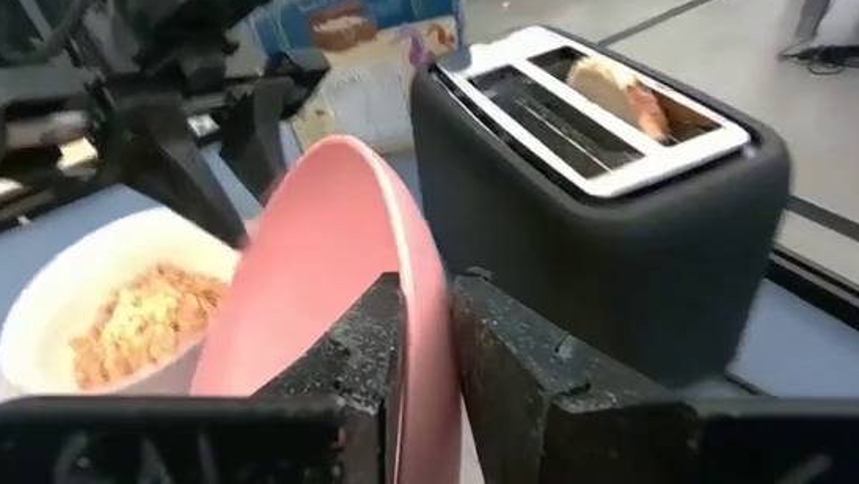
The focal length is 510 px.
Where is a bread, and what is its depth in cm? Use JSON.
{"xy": [600, 77], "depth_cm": 29.1}
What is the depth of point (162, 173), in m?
0.238
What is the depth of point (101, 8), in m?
0.244
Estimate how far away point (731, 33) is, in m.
2.212
